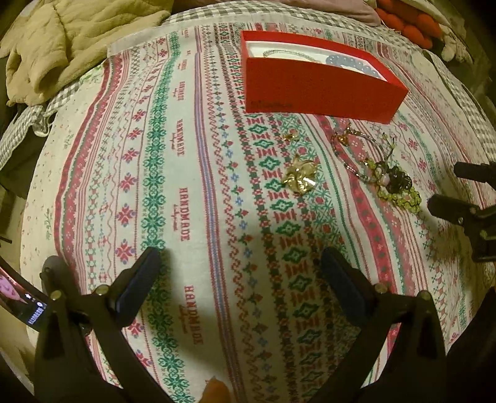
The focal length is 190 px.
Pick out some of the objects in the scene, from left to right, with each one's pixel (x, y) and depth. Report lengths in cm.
- red box: [271, 85]; 14.1 cm
- gold brooch: [299, 177]; 13.9 cm
- silver beaded bracelet: [343, 139]; 15.7 cm

